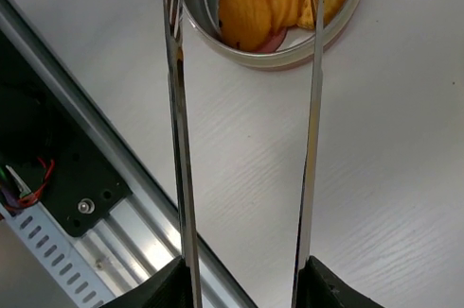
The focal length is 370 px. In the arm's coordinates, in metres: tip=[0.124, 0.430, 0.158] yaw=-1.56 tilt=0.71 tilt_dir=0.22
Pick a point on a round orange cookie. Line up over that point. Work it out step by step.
Round orange cookie: pixel (244, 8)
Going straight down, the gripper lands at: (279, 203)
Error right in the image ≈ -0.021 m
Error up in the image ≈ 0.129 m
Image right, in the arm's axes = (cos(yaw), sin(yaw)) = (cos(-1.56), sin(-1.56)) = (0.011, -1.000)
Image up, in the arm's axes = (-sin(yaw), cos(yaw)) = (1.000, 0.011)
Move = error right × image right + error up × image up = -0.021 × (0.011, -1.000) + 0.129 × (1.000, 0.011) = (0.129, 0.022) m
Target = tip + move = (0.124, 0.430) + (0.129, 0.022) = (0.253, 0.452) m
Distance to move = √(0.129² + 0.022²) = 0.131 m
Lined up already (within 0.02 m)? 0.131 ≥ 0.02, so no
